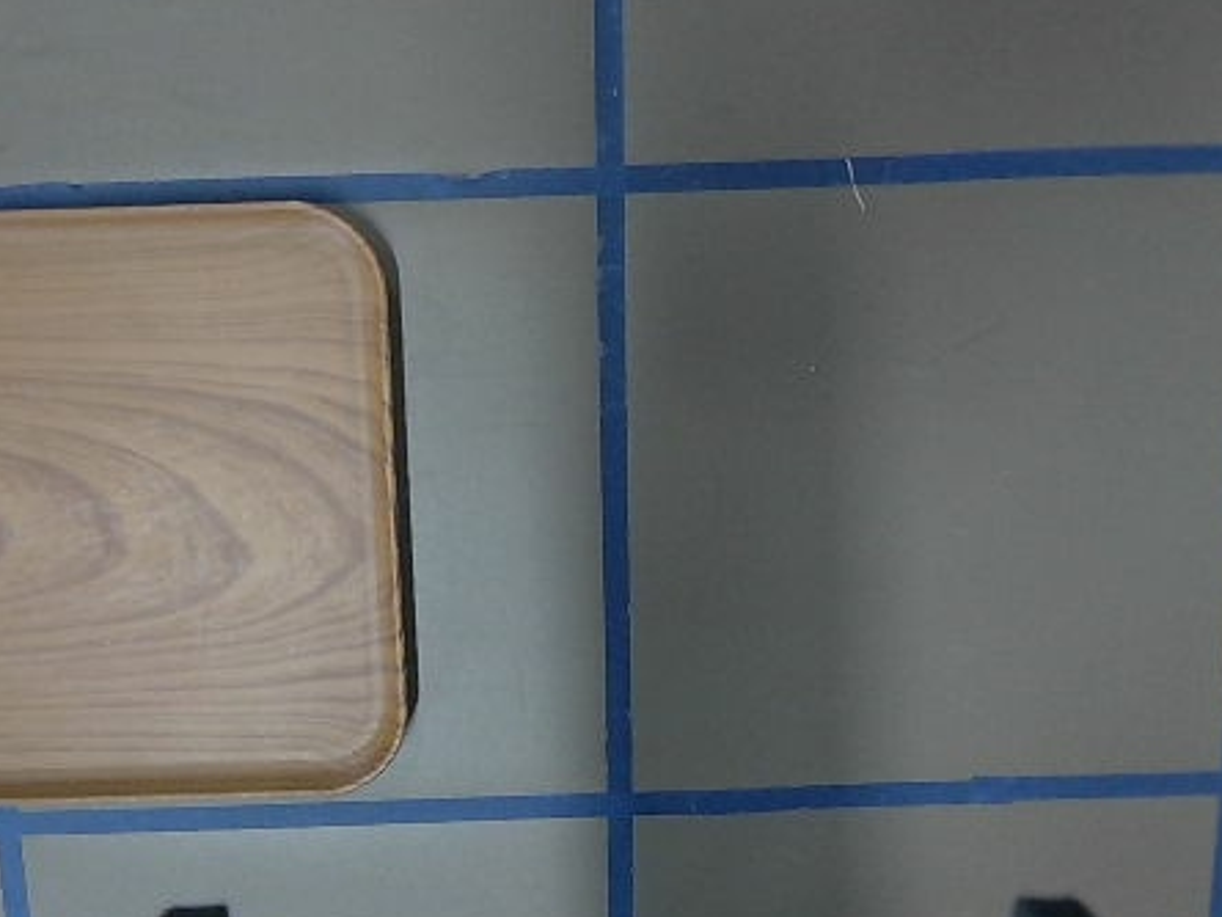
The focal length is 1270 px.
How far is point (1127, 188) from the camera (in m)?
0.454
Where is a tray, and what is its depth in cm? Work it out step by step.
Pixel: (15, 499)
Edge pixels: (1, 213), (18, 796)
Apparent size = √((18 − 1)² + (796 − 213)²) = 583 px
Real size ≈ 22.4 cm
Distance = focal length × real size / apparent size = 1270 × 22.4 / 583 = 48.8 cm
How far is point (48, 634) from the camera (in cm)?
48.4
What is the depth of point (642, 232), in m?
0.458
